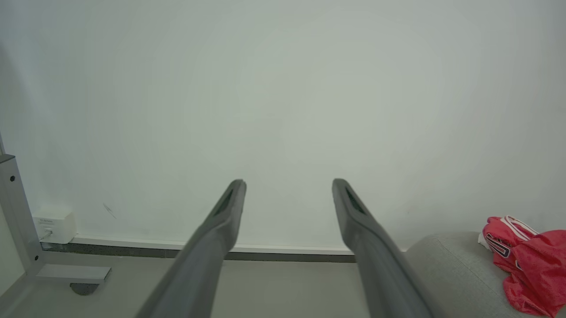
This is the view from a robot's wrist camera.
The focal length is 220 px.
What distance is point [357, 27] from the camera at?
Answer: 54.0 centimeters.
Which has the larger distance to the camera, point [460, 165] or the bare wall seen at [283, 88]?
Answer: Point [460, 165].
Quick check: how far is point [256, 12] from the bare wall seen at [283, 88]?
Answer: 18.4 centimeters.
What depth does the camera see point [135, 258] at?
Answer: 68.2 centimeters.
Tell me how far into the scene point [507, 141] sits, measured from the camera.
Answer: 75.5 centimeters.
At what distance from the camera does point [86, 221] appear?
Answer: 62.0 centimeters.
